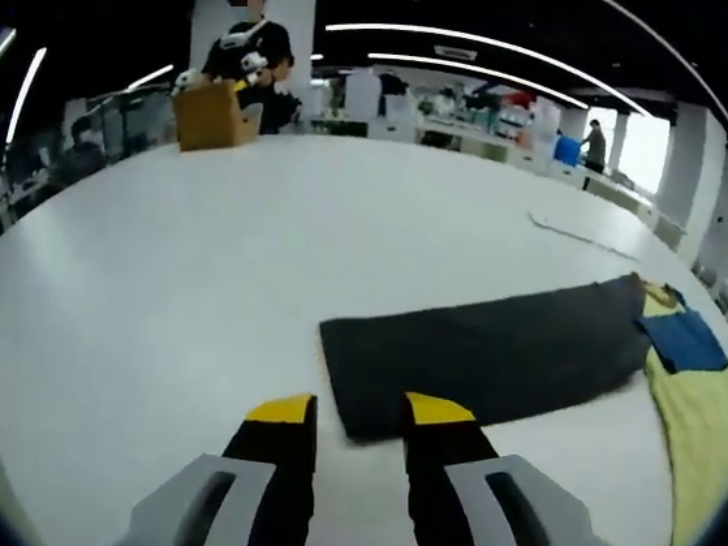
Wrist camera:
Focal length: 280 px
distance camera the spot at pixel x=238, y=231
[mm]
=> 310
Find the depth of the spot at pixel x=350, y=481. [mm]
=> 105
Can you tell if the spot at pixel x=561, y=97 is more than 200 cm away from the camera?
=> yes
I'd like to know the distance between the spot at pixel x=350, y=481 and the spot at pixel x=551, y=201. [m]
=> 0.721
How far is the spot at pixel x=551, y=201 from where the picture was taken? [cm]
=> 56.4
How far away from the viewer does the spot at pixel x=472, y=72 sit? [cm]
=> 461.7
